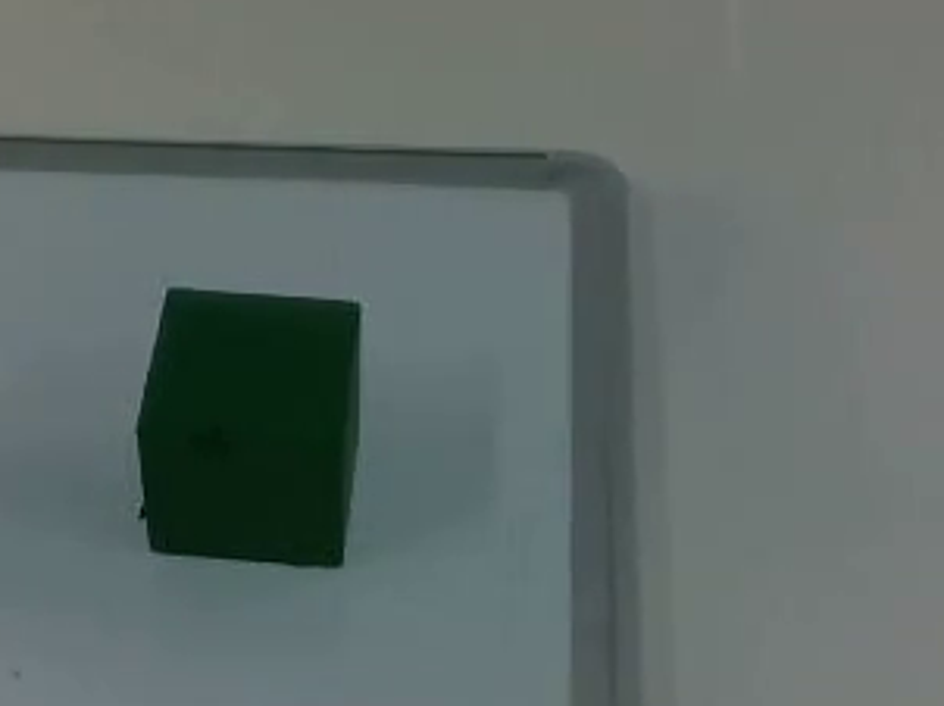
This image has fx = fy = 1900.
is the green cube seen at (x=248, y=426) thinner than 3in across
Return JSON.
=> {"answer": true}
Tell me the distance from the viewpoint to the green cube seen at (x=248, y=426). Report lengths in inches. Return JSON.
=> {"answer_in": 17.7}
